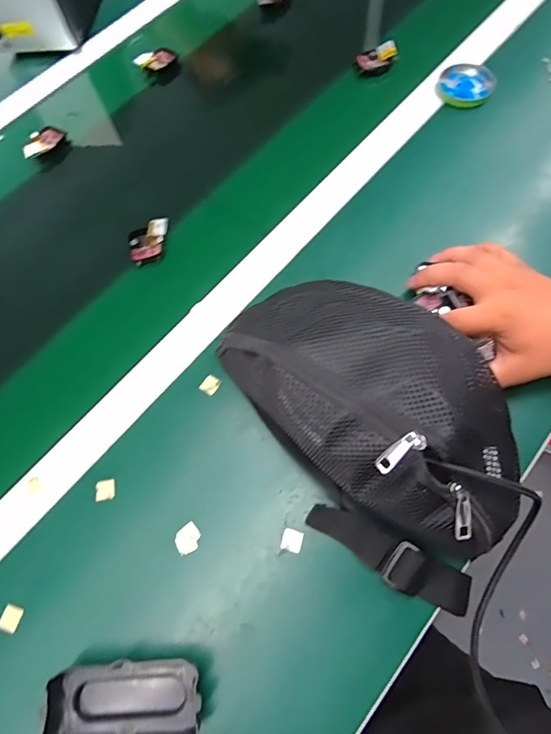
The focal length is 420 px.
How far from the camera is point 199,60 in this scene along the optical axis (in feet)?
3.658

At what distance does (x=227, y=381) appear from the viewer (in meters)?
0.405

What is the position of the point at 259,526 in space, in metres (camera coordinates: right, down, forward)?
(-0.014, 0.138, 0.363)

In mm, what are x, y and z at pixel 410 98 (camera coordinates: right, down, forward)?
(173, -345, 540)

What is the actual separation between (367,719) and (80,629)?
9.29 inches

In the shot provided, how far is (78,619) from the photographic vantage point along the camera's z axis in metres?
0.347

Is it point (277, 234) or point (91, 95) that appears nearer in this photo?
point (277, 234)

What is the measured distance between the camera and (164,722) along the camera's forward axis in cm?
30.9

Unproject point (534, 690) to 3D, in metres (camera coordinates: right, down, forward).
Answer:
(0.287, 0.359, 0.466)

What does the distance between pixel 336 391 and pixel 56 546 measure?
276 millimetres

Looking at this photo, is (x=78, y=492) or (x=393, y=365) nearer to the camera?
(x=393, y=365)

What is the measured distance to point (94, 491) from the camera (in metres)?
0.375

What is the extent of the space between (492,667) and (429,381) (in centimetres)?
93.0

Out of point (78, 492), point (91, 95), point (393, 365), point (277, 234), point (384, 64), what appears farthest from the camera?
point (91, 95)

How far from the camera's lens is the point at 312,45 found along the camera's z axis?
1094 mm

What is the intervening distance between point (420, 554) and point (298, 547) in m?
0.096

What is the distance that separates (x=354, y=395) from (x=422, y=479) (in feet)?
0.239

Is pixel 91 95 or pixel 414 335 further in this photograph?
pixel 91 95

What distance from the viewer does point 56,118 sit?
705 mm

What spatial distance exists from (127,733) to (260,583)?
0.135 m

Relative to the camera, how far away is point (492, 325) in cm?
36.3

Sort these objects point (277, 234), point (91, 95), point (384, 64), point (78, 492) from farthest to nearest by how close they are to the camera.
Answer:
1. point (91, 95)
2. point (384, 64)
3. point (277, 234)
4. point (78, 492)

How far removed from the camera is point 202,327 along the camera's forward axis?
0.441 m
